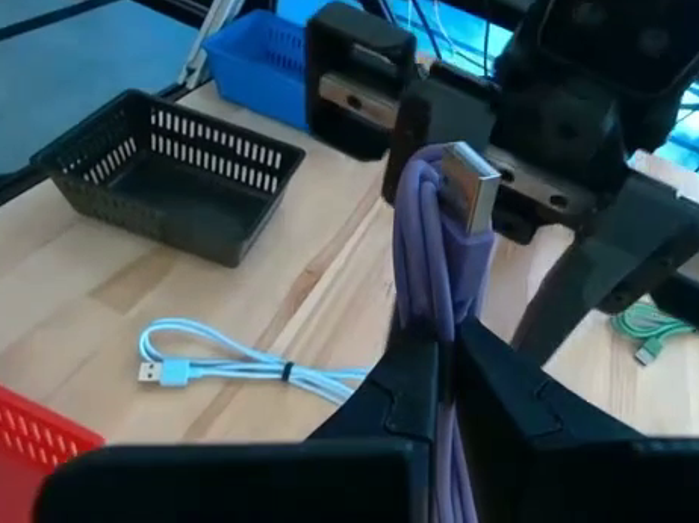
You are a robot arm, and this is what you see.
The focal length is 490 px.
Would the metal USB plug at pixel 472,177 be cut away before the middle if you cropped the photo bit by bit from its left side?
A) yes B) no
B
With pixel x increasing to the right, is the black basket at pixel 167,173's x-coordinate minus the image centre's x positive or negative?
A) negative B) positive
A
